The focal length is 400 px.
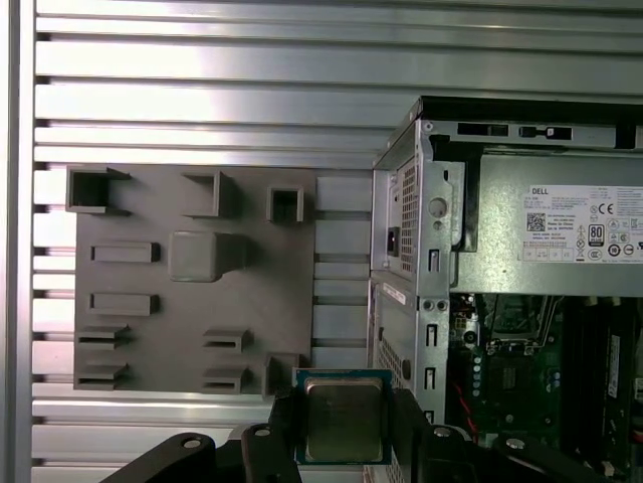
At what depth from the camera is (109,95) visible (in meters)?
0.37

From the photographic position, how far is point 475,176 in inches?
7.99

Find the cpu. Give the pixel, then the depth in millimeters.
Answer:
[344, 417], 149 millimeters

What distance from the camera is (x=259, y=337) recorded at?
367 millimetres

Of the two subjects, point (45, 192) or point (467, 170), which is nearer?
point (467, 170)

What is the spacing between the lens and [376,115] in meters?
0.37

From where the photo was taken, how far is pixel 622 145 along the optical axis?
20.7 centimetres

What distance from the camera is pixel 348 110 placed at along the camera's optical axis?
14.59 inches

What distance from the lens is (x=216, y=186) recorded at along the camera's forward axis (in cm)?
32.5

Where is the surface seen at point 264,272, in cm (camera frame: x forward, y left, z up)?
(36.6, 5.3, -2.4)

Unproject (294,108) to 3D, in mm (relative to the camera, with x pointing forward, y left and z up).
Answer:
(370, 25, 129)

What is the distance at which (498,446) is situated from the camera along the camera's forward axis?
0.343ft

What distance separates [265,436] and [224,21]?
0.38 meters

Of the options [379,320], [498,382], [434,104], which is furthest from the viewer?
[498,382]

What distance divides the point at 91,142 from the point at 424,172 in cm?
32.1

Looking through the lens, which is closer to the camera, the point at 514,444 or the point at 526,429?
the point at 514,444

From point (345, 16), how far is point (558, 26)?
0.20 meters

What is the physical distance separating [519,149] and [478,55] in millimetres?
212
